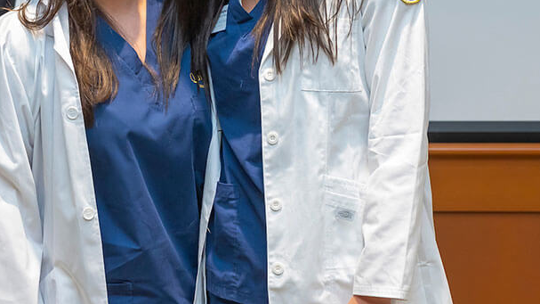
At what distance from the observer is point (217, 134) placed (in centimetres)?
160

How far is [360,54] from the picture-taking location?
1523mm

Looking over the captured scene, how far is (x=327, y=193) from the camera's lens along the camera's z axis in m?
1.52

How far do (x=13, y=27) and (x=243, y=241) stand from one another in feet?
1.85

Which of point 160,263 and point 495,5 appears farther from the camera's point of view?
point 495,5

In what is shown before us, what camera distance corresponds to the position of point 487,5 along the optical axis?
8.51 feet

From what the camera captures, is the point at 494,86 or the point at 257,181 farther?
the point at 494,86

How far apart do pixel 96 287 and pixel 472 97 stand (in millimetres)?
1488

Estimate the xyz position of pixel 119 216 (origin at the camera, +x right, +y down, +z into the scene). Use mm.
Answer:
(-267, 114, 1527)

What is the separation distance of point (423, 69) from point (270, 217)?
0.36 metres

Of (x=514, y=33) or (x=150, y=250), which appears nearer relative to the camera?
(x=150, y=250)

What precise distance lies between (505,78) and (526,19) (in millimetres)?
184

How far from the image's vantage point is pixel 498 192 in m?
2.46

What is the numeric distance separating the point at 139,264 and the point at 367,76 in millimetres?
522

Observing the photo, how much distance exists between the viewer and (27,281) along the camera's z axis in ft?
4.92

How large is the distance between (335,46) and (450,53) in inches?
46.9

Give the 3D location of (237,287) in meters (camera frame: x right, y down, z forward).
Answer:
(-0.06, 0.24, 1.56)

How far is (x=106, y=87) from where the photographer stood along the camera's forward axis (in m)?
1.50

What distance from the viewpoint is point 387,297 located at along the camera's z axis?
1.49 m

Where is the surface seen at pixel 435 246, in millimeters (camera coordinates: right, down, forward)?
(294, 167, 1600)

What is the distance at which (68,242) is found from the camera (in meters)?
1.52
